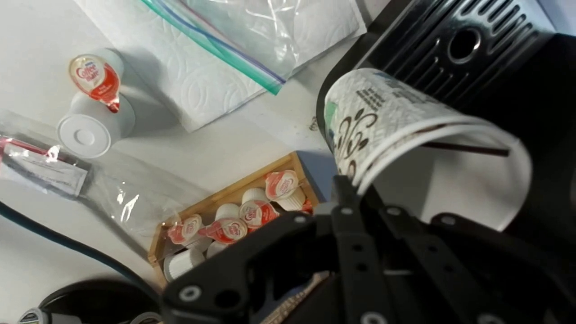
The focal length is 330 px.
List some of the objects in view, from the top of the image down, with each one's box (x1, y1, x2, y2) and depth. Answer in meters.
white paper towel: [74, 0, 366, 131]; 0.284 m
clear plastic wrapper: [142, 0, 299, 94]; 0.262 m
black coffee maker: [317, 0, 576, 255]; 0.280 m
white coffee pod: [89, 48, 125, 79]; 0.253 m
clear plastic wrapper: [0, 111, 202, 257]; 0.329 m
wooden tray: [148, 152, 319, 288]; 0.342 m
white coffee pod: [275, 187, 306, 211]; 0.311 m
white coffee pod: [242, 188, 269, 204]; 0.328 m
white coffee pod: [215, 203, 239, 220]; 0.332 m
white coffee pod: [186, 235, 213, 252]; 0.330 m
white coffee pod: [164, 249, 205, 282]; 0.312 m

